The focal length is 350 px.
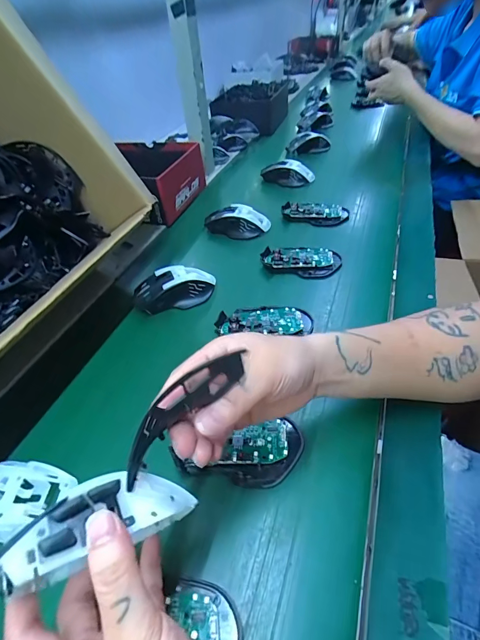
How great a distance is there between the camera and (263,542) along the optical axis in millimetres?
273

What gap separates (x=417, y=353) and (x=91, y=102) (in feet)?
3.709

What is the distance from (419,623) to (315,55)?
2.008m

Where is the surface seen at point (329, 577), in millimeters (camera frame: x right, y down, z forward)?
(64, 186, 254)

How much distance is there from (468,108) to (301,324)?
68.6 centimetres

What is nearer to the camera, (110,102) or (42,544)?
(42,544)

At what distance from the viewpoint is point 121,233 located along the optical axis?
436 millimetres

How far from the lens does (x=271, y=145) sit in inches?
41.12

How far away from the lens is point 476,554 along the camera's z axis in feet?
1.180

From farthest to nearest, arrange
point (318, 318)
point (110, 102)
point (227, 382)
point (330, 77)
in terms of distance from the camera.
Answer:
point (330, 77) > point (110, 102) > point (318, 318) > point (227, 382)

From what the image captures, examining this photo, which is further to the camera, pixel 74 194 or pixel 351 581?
pixel 74 194

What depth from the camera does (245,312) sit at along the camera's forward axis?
45.6cm

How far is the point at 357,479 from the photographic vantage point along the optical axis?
310 millimetres

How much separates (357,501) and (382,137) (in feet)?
3.288

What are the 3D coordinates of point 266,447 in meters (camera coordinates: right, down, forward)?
(0.024, 0.116, 0.318)

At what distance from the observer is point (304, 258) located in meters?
0.525

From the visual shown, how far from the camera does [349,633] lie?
23.8 cm

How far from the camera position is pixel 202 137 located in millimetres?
738

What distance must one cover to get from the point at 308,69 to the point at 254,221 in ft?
4.739

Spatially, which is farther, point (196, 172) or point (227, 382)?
point (196, 172)

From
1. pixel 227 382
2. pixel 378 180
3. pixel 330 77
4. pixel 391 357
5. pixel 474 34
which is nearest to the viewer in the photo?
pixel 227 382

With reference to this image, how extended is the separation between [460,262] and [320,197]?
0.597 m

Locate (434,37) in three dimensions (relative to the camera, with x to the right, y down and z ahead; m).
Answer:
(0.576, -0.834, 1.039)
